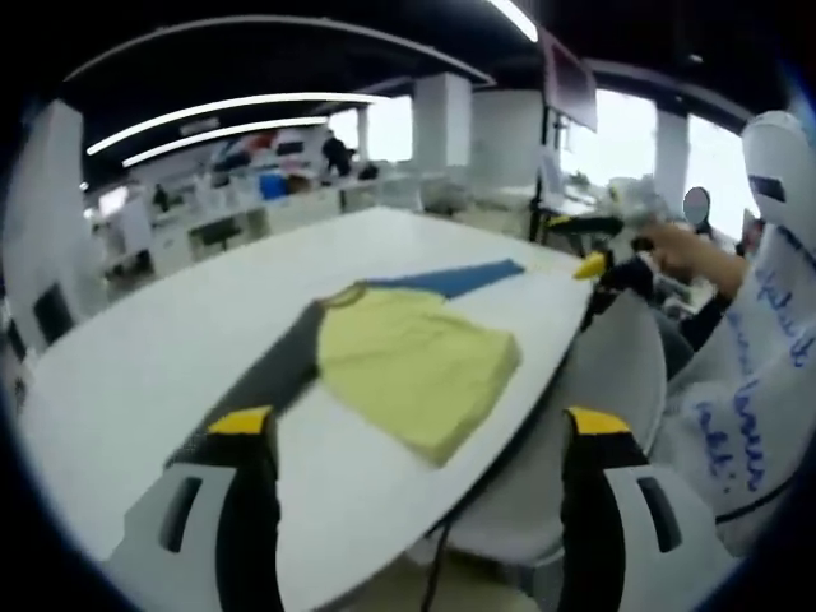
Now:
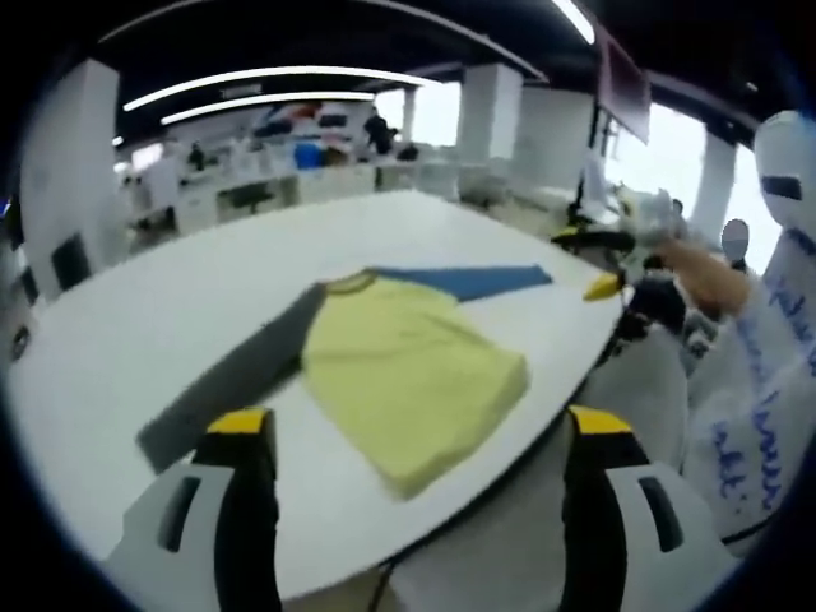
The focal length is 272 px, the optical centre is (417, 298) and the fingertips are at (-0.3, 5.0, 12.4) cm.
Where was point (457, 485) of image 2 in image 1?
[481, 445]
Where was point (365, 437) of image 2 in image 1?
[391, 421]
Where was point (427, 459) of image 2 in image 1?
[452, 426]
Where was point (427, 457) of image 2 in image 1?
[452, 424]
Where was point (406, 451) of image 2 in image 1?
[430, 425]
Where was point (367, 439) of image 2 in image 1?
[393, 422]
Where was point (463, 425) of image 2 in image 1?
[474, 395]
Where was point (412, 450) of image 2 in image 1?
[436, 423]
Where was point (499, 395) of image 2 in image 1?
[498, 369]
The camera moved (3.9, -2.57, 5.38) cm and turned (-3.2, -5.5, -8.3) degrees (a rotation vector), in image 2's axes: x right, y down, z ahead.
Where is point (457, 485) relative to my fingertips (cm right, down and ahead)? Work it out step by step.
In image 1: (481, 445)
Lens distortion: too large to triangulate
Depth ≈ 24.5 cm
Right of the camera ≈ 4.4 cm
Down from the camera ≈ 20.5 cm
From the fingertips = (right, down, depth) − fingertips = (4.4, 20.5, 24.5) − (-0.3, 5.0, 12.4) = (4.7, 15.5, 12.1) cm
Would closing now pinch that exact spot? no
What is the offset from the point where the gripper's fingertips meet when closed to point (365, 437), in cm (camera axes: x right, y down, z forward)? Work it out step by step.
In image 1: (391, 421)
Lens distortion: too large to triangulate
Depth ≈ 28.4 cm
Right of the camera ≈ -6.1 cm
Down from the camera ≈ 16.3 cm
From the fingertips = (right, down, depth) − fingertips = (-6.1, 16.3, 28.4) − (-0.3, 5.0, 12.4) = (-5.8, 11.3, 16.0) cm
Would closing now pinch that exact spot? no
